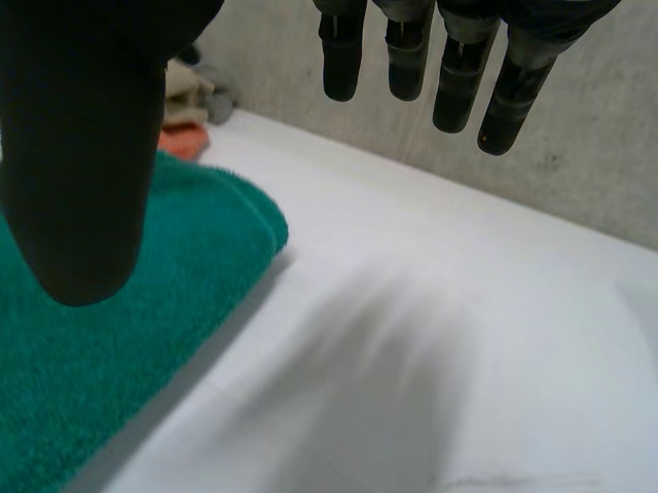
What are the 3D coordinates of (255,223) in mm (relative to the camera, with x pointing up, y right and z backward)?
(12, -43, -252)

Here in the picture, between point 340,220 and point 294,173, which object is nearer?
point 340,220

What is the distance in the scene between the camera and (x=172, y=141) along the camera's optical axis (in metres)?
0.45

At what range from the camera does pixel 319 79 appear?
0.71 m

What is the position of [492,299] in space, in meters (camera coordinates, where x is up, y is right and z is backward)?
(-0.045, 0.133, -0.321)

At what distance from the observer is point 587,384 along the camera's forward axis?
0.822 feet

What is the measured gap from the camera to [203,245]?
0.722 feet

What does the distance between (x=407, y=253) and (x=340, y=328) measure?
5.31 inches

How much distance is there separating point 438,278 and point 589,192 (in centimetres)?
36.9

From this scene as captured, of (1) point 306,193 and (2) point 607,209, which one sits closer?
(1) point 306,193

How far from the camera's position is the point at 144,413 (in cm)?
17.5

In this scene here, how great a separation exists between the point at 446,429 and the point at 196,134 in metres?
0.45

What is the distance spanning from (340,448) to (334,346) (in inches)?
2.56

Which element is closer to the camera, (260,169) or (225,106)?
(260,169)

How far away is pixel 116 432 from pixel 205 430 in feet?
0.12

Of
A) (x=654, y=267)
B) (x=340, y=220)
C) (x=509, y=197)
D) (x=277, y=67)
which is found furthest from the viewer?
(x=277, y=67)

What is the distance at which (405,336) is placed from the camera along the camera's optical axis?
25.8 cm

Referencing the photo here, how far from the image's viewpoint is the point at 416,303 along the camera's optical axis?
0.963 ft

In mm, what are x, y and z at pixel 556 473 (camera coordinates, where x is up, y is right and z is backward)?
(-109, 109, -189)

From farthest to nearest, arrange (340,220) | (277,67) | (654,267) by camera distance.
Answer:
(277,67), (654,267), (340,220)

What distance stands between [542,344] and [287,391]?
0.19 m

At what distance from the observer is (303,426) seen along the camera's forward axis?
18.5 cm

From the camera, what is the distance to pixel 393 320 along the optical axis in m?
0.27
